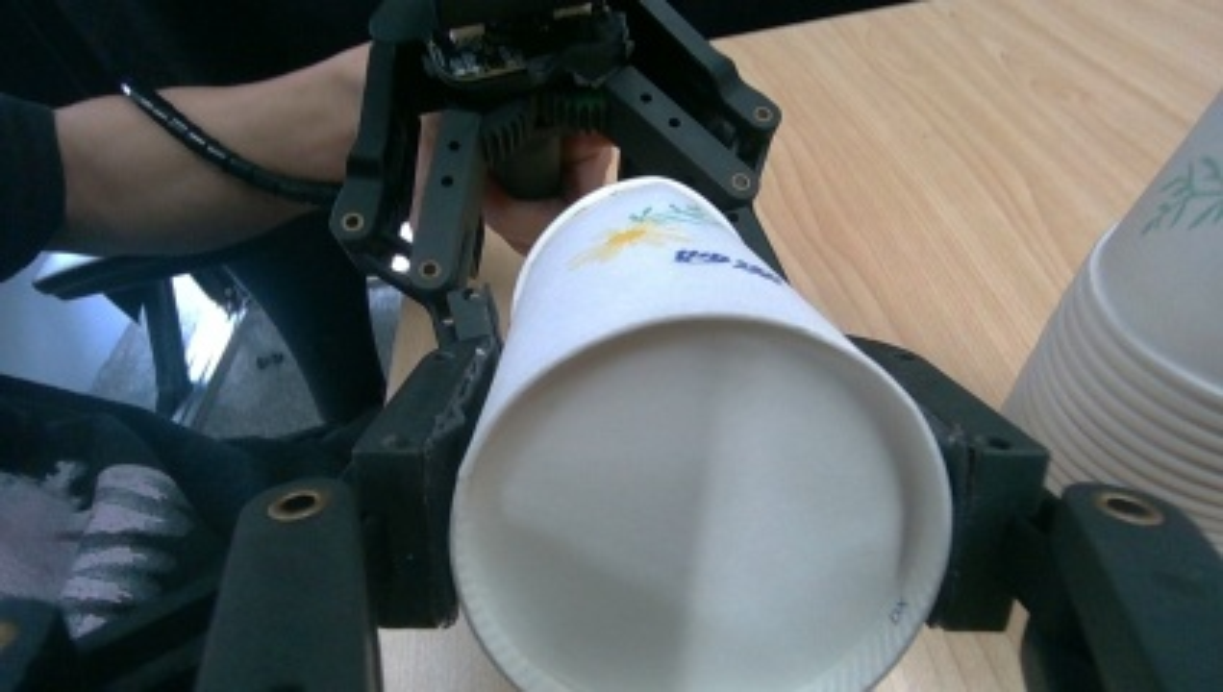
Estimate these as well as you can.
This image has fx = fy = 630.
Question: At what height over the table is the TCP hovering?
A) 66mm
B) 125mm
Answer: B

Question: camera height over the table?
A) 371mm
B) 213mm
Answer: B

